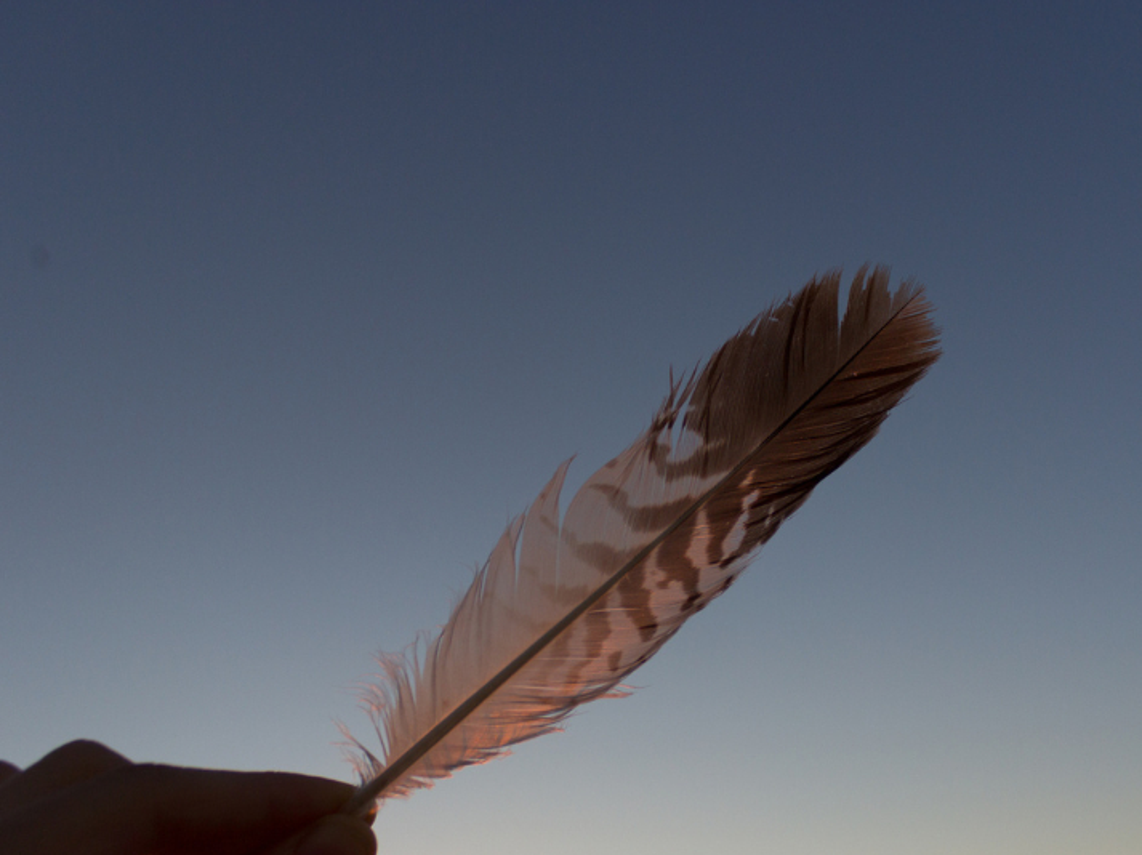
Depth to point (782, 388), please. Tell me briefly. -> Approximately 18.3 centimeters.
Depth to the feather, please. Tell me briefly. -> Approximately 18.1 centimeters.
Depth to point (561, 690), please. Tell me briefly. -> Approximately 16.9 centimeters.
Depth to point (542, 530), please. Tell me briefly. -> Approximately 18.8 centimeters.
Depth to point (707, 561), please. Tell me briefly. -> Approximately 17.3 centimeters.
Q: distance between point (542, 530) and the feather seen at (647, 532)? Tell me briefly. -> Close to 2.3 centimeters.
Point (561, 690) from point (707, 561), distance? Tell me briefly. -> My estimate is 3.6 centimeters.
